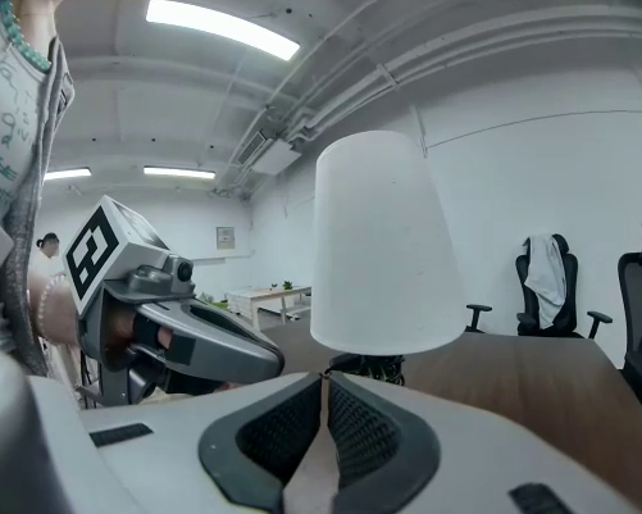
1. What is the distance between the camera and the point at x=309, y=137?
The camera is 2517 mm from the point at x=309, y=137.
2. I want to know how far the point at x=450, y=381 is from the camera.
About 315 mm.
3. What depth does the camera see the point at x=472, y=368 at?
It's roughly 338 mm from the lens.
